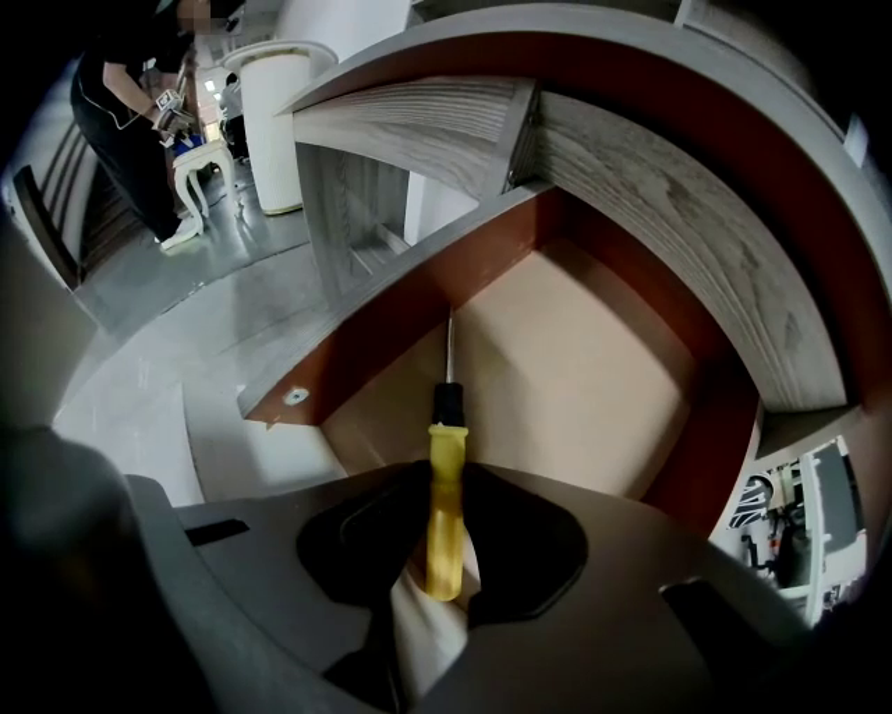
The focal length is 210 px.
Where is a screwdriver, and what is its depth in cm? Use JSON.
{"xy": [448, 433], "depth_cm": 10.2}
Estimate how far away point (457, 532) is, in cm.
9.1
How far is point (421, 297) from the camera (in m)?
0.099
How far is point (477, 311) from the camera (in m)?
0.133
